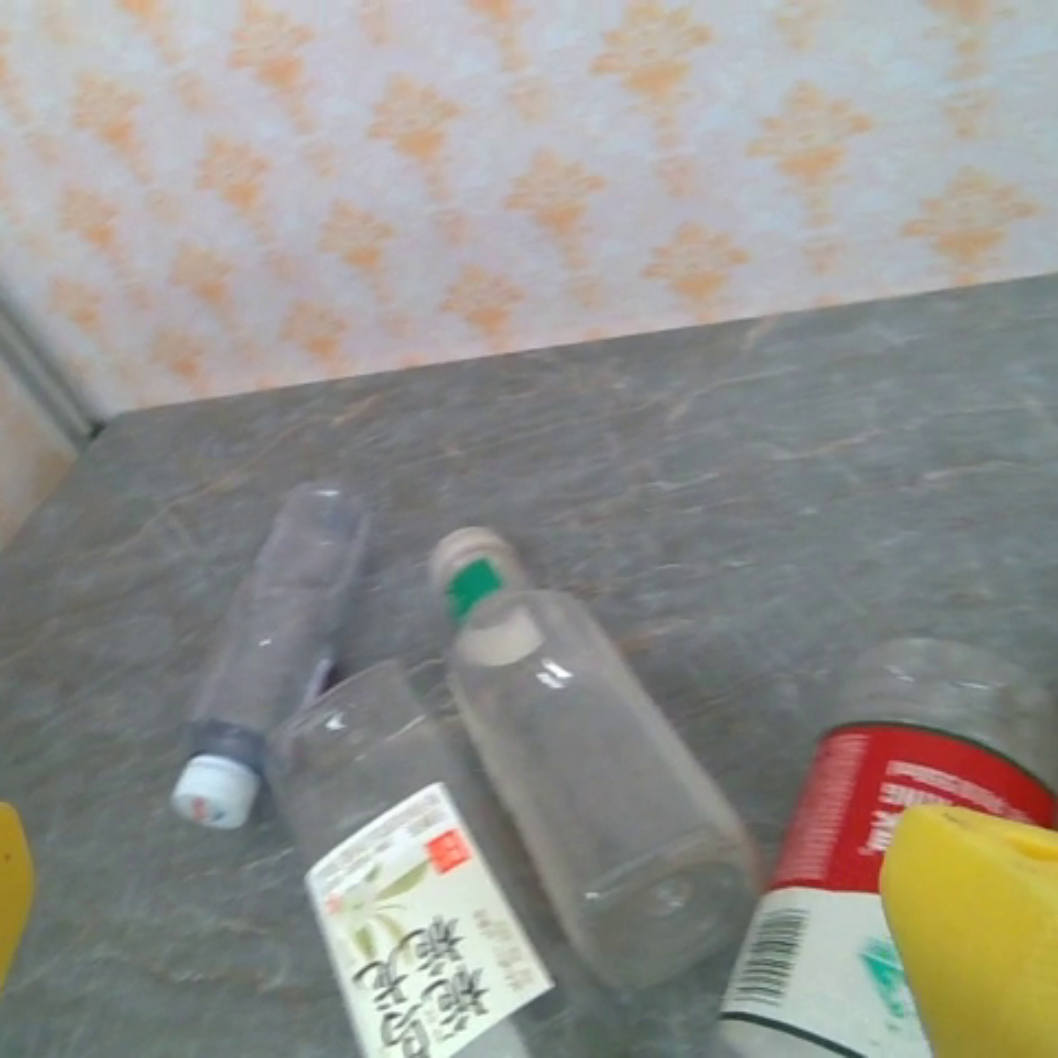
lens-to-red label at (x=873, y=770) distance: 23.9 cm
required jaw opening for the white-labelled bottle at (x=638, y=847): 5.9 cm
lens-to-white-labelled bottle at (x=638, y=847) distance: 24.3 cm
